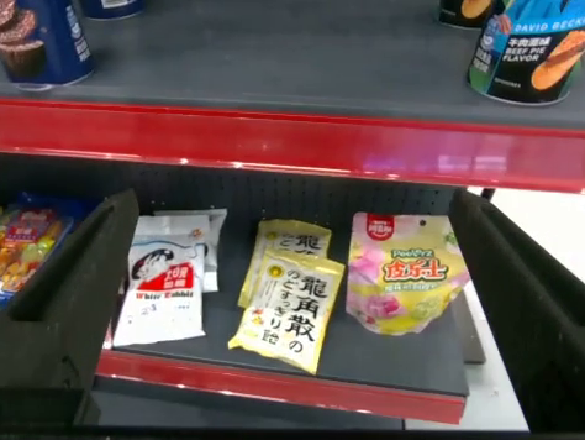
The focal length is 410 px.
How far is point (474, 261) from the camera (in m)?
0.11
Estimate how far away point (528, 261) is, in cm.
9.6
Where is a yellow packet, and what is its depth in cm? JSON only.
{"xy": [291, 298], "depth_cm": 63.2}
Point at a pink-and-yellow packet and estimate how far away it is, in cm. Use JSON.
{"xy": [409, 273], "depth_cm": 53.5}
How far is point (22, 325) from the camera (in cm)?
7.8
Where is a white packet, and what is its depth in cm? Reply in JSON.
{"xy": [163, 292], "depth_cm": 63.3}
